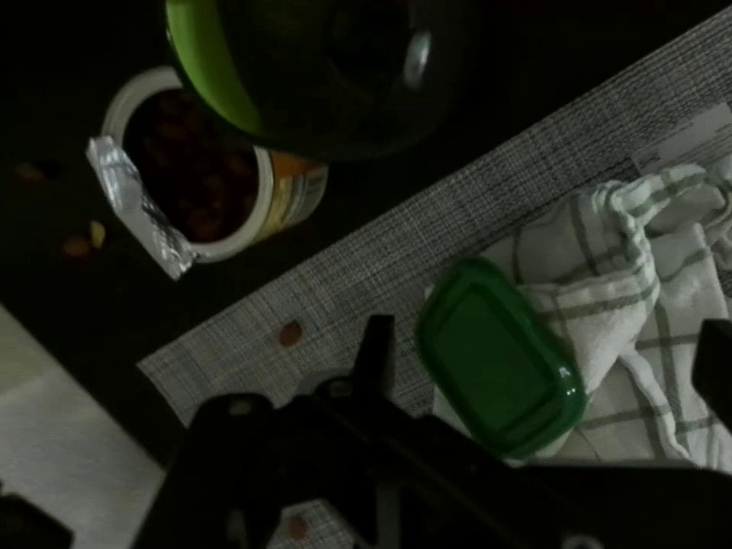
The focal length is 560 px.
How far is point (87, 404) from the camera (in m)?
0.383
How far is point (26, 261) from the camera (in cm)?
36.5
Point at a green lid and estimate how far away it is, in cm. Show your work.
Position in the image: (496, 359)
Edges: (441, 280), (552, 440)
Span in pixels = √((552 - 441)² + (440 - 280)²) = 195 px
True span ≈ 8.7 cm
Distance from the camera = focal length · true span / span in pixels = 560 · 8.7 / 195 = 25.0 cm
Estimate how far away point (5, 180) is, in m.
0.351
